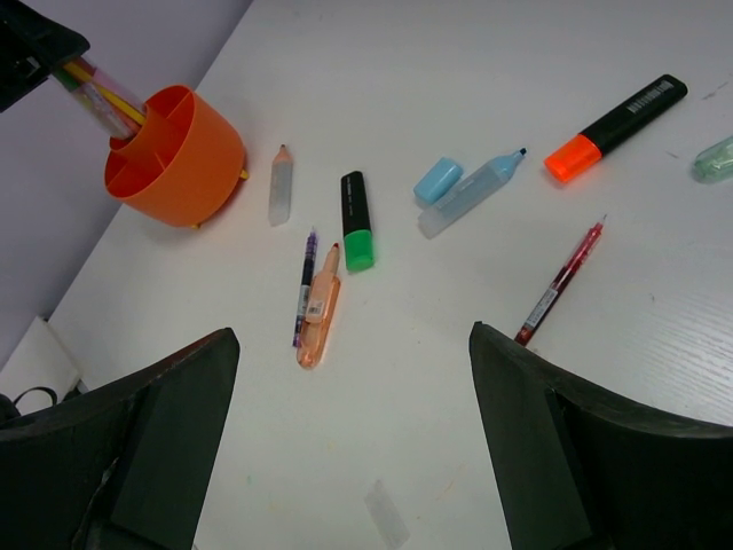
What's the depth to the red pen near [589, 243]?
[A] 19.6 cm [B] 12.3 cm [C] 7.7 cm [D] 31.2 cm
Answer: D
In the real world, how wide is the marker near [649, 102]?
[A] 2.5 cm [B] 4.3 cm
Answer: A
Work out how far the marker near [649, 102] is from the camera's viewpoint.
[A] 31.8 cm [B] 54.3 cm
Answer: A
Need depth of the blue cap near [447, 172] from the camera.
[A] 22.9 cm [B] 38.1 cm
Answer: B
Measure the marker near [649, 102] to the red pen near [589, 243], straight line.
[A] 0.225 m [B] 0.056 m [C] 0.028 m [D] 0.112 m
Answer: D
